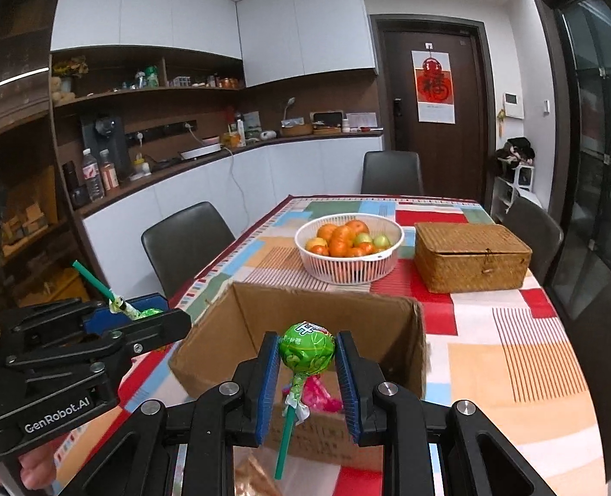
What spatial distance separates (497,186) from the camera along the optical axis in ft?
5.782

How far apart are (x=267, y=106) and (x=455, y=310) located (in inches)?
90.06

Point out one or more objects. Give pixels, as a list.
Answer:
- pink wrapped snack [319, 395]

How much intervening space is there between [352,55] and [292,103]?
723mm

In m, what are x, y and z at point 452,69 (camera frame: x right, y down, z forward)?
(1.246, -1.570, 1.638)

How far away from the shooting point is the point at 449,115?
6.084 ft

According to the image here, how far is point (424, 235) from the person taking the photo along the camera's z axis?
1.709 ft

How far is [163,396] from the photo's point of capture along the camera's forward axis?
0.334 m

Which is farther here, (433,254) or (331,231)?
(331,231)

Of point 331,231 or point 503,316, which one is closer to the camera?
point 503,316

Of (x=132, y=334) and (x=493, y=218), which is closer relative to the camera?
(x=132, y=334)

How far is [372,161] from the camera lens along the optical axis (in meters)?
1.630

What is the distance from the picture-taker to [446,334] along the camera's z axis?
0.388 meters

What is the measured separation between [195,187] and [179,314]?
1.336m

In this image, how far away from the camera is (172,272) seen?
2.776ft

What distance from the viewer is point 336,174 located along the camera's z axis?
1.976 metres

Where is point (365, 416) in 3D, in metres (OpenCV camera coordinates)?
(0.018, 0.048, 0.064)

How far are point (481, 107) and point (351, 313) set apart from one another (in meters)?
2.415
